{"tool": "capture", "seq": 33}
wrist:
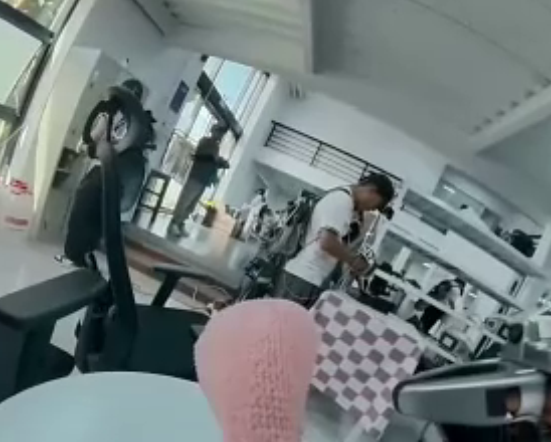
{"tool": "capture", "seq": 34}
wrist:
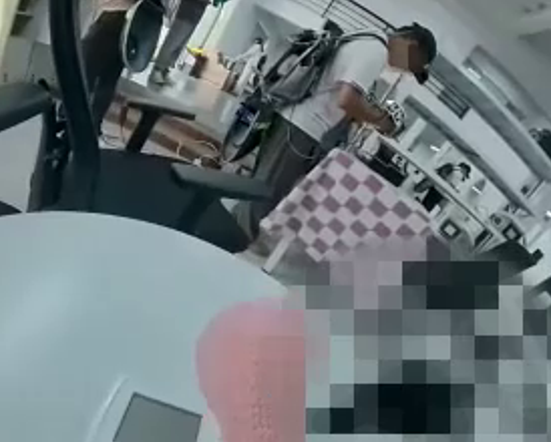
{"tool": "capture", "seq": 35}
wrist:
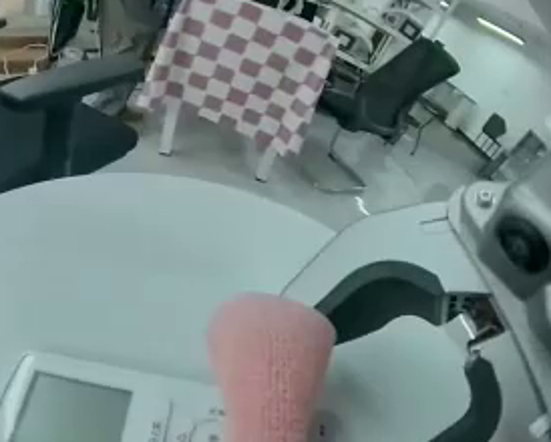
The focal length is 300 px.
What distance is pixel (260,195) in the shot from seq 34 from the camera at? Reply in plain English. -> Approximately 0.7 m.
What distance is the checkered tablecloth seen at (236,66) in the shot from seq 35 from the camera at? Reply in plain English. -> Depth: 1.3 m.
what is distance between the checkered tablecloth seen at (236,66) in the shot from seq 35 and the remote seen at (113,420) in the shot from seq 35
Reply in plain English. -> ~1.4 m
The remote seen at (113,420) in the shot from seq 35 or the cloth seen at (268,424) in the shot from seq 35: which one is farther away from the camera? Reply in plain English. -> Looks like the remote.
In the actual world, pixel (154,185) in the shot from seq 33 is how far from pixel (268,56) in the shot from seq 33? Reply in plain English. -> The distance is about 2.5 m.
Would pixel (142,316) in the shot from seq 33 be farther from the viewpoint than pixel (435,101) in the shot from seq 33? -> Nope.
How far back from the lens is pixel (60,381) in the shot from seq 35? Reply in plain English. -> Somewhere near 0.1 m.
